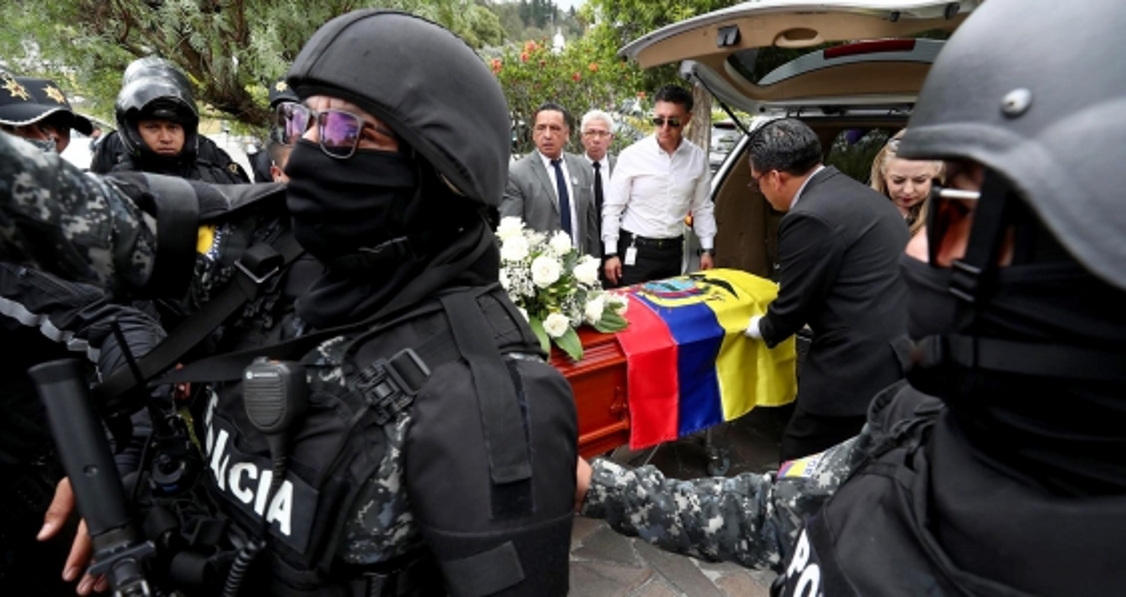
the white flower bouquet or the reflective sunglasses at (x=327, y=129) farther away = white flower bouquet
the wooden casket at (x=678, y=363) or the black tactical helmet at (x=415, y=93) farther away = wooden casket
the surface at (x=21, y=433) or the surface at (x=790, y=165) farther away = surface at (x=790, y=165)
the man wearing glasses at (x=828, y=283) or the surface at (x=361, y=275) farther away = man wearing glasses at (x=828, y=283)
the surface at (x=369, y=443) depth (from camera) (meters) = 1.04
